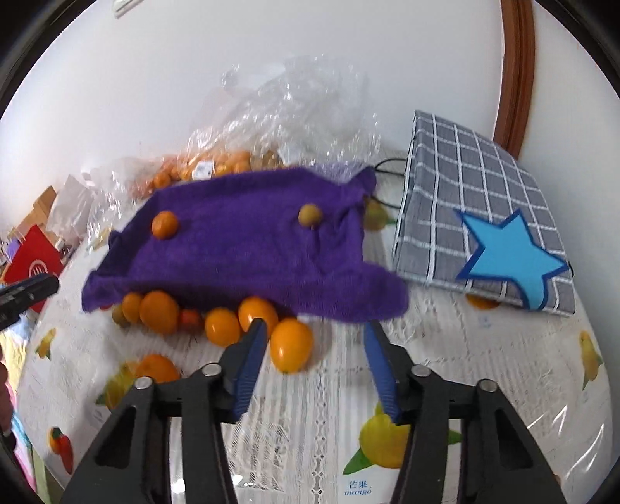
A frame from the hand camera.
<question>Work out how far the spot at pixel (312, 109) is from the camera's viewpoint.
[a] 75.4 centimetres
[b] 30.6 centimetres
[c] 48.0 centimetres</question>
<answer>b</answer>
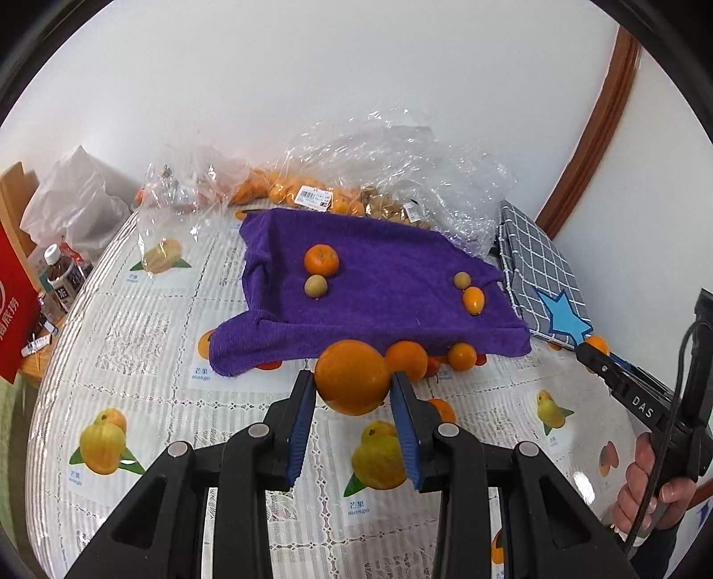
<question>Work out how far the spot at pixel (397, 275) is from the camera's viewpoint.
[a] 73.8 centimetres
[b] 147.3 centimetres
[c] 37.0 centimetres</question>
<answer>c</answer>
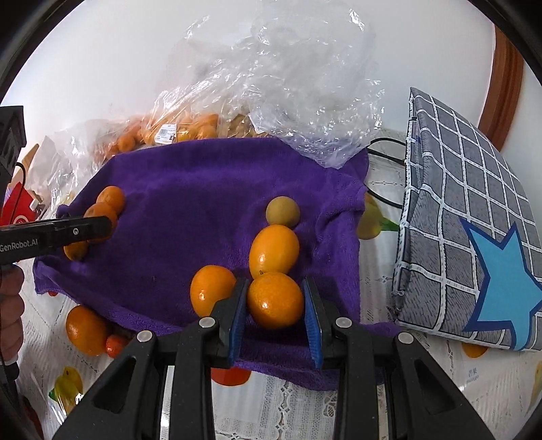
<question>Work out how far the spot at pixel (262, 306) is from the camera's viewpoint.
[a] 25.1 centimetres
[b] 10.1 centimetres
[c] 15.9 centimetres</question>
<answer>b</answer>
